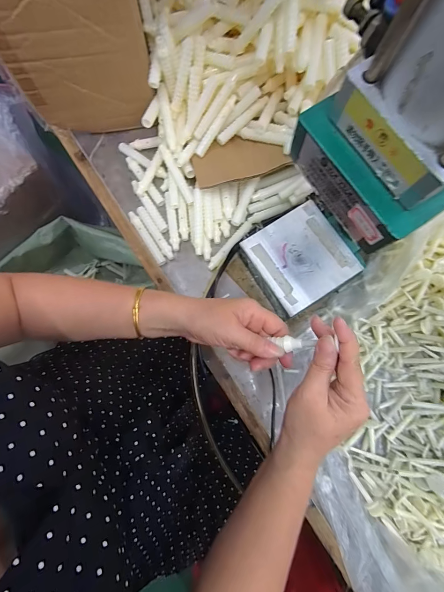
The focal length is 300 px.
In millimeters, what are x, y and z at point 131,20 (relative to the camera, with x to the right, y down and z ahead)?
(-102, -311, 335)

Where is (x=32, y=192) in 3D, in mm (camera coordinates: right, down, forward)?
(-469, -257, 734)

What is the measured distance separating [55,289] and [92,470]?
7.62 inches

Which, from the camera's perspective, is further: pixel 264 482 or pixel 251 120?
pixel 251 120

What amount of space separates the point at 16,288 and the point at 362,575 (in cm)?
50.3

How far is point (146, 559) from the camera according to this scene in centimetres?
31.9

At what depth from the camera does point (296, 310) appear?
0.386 meters

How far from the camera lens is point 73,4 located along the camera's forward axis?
308 millimetres

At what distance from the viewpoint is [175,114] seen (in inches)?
17.14

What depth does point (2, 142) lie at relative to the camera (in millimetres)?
694

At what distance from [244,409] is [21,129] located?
2.575 feet

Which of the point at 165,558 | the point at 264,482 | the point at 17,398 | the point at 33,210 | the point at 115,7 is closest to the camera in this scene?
the point at 17,398

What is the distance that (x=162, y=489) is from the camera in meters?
0.332

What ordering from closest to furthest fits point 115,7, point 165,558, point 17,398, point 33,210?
point 17,398, point 115,7, point 165,558, point 33,210

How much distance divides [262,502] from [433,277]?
337 millimetres

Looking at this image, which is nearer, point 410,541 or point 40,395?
point 40,395

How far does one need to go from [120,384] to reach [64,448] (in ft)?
0.543

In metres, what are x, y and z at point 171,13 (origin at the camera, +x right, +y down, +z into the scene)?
(-0.067, -0.373, 0.391)

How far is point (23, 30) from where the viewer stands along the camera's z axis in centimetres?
32.1

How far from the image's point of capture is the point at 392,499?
1.200ft

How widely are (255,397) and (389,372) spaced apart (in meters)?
0.187

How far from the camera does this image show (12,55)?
343mm
